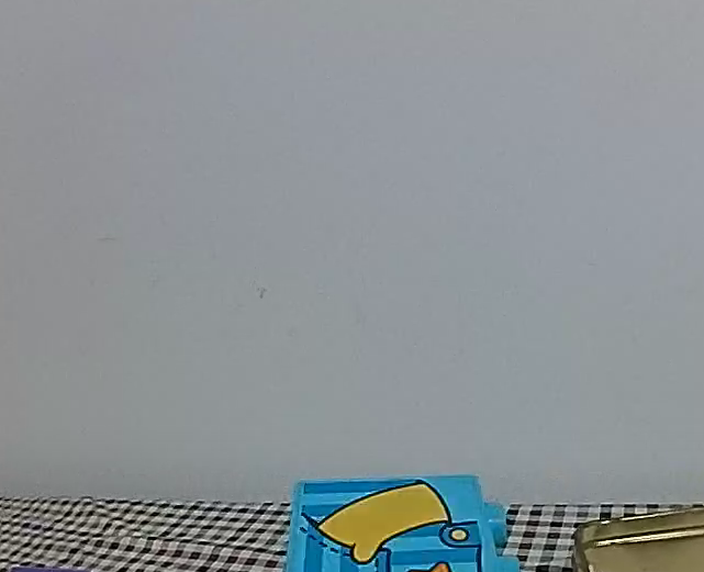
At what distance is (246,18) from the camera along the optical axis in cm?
41.2

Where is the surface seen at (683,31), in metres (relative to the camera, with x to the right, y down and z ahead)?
(0.172, -0.148, 0.324)

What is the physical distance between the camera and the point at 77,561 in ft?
1.45

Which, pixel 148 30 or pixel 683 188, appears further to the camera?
pixel 148 30

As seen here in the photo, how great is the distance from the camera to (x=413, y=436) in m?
0.43

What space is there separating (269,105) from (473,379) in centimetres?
21.4

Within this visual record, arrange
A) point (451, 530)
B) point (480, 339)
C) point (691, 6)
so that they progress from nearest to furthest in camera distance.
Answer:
point (451, 530)
point (691, 6)
point (480, 339)

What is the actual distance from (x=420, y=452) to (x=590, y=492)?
11.4 centimetres

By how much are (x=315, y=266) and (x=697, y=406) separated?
250mm

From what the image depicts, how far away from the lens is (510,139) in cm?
37.4

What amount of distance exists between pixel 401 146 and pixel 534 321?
0.422 ft

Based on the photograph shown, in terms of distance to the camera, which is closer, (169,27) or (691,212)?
(691,212)

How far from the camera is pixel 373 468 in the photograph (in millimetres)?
446

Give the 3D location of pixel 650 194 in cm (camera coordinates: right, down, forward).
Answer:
(16.1, -5.6, 35.1)

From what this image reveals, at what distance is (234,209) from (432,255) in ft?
0.44

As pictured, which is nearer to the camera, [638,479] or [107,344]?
[638,479]

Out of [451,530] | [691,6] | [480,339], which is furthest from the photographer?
[480,339]

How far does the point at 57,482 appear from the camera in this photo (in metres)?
0.56

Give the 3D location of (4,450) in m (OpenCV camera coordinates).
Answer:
(-0.332, 0.138, 0.575)

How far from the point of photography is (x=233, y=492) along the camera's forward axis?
1.606 ft

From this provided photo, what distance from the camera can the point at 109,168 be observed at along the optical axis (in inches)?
18.72

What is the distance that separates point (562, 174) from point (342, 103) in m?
0.14

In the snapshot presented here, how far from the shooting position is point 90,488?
0.54m
